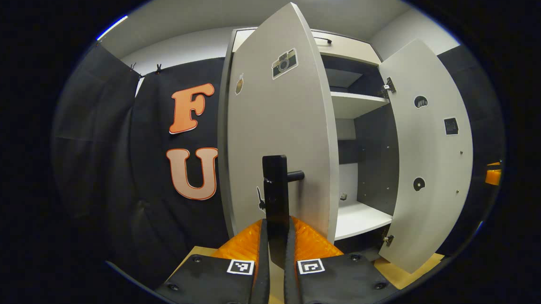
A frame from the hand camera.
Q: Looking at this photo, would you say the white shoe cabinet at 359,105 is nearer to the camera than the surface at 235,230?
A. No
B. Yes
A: A. No
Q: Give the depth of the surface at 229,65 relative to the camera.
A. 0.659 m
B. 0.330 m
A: B. 0.330 m
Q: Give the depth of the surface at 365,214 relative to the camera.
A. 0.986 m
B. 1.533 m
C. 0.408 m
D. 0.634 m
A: C. 0.408 m
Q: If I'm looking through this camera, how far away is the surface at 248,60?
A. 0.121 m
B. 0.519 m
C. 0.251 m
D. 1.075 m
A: C. 0.251 m
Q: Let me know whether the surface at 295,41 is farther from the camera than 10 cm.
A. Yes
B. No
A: A. Yes
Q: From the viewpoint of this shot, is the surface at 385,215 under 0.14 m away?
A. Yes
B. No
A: B. No
